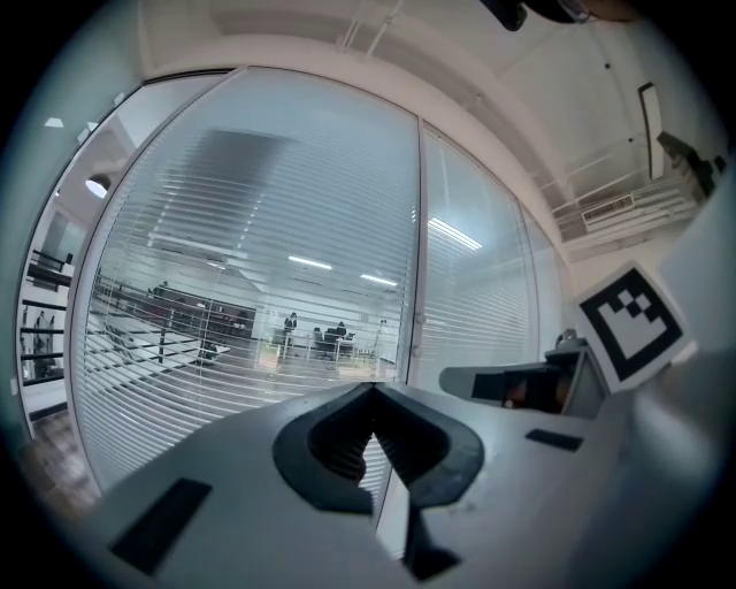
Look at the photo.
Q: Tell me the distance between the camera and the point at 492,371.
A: 148 mm
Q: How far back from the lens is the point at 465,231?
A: 730 mm
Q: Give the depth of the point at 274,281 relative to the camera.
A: 404 mm
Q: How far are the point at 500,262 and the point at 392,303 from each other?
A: 756 mm
